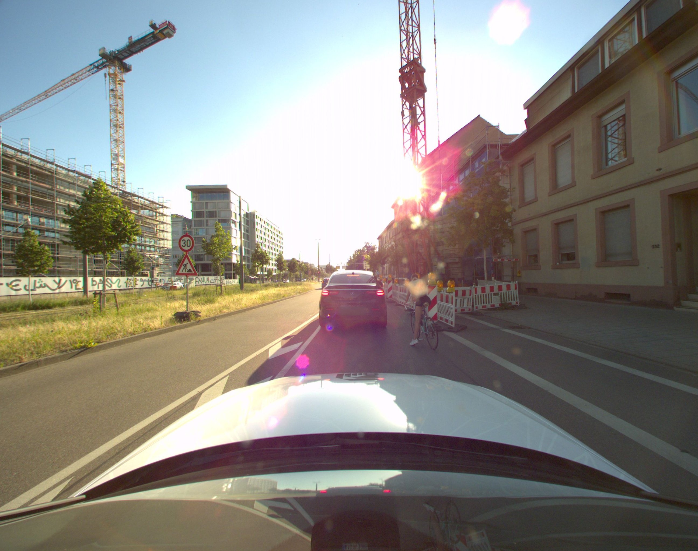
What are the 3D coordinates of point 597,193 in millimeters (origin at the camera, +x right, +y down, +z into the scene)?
(9763, -3168, 10456)

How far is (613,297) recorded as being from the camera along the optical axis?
1007 cm

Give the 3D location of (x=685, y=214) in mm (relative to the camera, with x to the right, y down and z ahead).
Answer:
(10387, -1841, 8173)

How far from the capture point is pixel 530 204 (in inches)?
561

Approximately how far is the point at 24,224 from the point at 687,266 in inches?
2457

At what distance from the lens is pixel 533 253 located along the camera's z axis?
14325 mm

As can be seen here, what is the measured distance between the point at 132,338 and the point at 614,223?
1607 centimetres

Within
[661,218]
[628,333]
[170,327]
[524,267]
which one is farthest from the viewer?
[524,267]

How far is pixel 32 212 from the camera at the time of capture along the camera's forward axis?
121 ft

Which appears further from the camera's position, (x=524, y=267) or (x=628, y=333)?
(x=524, y=267)

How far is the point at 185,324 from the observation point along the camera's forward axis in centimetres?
804

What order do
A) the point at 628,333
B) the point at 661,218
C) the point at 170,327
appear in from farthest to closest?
the point at 661,218 → the point at 170,327 → the point at 628,333

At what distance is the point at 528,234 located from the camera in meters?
14.7

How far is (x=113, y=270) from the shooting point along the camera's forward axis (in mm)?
49192

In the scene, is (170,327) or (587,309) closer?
(170,327)

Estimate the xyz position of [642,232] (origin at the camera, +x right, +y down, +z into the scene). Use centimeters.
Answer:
(985, -139, 893)

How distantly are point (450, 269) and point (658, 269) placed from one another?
8.80 meters

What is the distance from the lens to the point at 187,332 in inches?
289

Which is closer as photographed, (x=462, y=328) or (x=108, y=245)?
(x=462, y=328)

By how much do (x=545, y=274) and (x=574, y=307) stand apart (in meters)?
3.96

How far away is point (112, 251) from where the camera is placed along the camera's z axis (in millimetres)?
11074

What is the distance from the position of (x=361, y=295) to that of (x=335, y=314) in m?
0.87

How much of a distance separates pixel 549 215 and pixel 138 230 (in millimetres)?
19300
